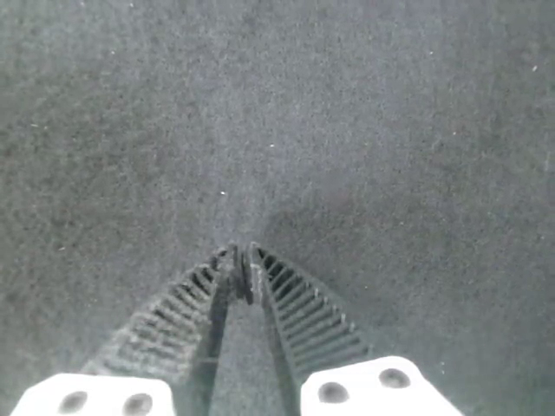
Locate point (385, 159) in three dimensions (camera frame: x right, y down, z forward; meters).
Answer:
(0.041, -0.016, 0.144)

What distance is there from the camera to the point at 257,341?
14.3 centimetres

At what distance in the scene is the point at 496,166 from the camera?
144mm

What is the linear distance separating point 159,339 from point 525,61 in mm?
152

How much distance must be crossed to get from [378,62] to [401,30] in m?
0.01

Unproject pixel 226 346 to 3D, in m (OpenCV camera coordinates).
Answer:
(-0.017, 0.052, 0.143)

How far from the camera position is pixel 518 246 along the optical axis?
0.15 m

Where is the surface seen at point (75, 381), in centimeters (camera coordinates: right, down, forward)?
(-3.7, 3.3, 7.3)

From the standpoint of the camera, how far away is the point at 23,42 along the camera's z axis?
14.3 cm

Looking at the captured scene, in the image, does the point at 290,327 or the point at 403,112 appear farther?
the point at 403,112

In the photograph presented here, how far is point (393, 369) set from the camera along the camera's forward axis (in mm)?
77

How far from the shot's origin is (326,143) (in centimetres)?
14.4

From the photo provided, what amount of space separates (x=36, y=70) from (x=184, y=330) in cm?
11.5

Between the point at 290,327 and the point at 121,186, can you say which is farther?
the point at 121,186

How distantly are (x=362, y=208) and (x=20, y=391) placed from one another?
0.478 feet

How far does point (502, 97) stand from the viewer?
143 millimetres

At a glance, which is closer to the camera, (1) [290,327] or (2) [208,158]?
(1) [290,327]

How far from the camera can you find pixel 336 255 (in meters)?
0.15

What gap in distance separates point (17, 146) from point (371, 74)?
132mm

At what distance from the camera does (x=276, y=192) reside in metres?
0.15
